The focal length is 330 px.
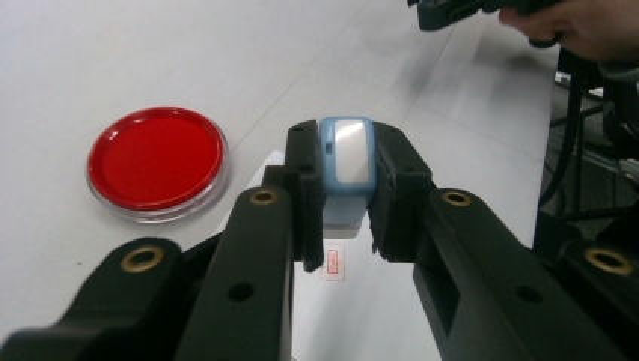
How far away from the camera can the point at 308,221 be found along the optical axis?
0.287 feet

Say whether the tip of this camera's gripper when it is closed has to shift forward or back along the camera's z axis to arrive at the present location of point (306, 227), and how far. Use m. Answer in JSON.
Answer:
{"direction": "back", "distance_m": 0.019}

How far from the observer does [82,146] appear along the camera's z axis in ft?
0.680

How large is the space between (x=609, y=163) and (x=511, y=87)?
4.268 ft

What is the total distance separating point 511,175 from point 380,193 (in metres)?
0.189

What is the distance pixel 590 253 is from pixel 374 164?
2.14 inches

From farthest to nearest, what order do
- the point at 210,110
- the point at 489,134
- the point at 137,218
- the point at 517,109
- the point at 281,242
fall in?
the point at 517,109
the point at 489,134
the point at 210,110
the point at 137,218
the point at 281,242

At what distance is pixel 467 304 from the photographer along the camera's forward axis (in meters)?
0.060

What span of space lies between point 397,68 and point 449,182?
4.78 inches

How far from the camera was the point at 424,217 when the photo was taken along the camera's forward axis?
0.082m

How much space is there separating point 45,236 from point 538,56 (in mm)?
427

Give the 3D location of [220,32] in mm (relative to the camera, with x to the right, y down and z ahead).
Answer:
(-88, -132, 289)

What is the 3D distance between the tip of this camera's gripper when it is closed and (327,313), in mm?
96

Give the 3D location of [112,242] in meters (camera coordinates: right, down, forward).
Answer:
(-0.113, 0.034, 0.176)

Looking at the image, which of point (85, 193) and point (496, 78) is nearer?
point (85, 193)

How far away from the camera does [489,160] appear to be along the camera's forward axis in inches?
9.59

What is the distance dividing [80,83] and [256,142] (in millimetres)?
138

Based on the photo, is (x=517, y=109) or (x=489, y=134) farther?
(x=517, y=109)

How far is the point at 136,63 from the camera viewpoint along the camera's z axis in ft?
0.832

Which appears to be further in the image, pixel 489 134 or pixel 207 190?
pixel 489 134

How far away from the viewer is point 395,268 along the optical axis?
0.188m

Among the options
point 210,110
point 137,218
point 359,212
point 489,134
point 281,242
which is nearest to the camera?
point 281,242

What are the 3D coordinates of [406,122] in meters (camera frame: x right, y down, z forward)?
(0.067, -0.045, 0.254)

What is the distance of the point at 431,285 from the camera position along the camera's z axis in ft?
0.260

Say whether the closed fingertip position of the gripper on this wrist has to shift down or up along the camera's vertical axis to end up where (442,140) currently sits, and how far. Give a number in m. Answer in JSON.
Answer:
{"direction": "up", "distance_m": 0.026}

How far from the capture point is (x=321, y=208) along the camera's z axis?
0.088m

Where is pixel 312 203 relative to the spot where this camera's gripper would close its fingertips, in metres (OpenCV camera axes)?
(-0.007, 0.011, -0.022)
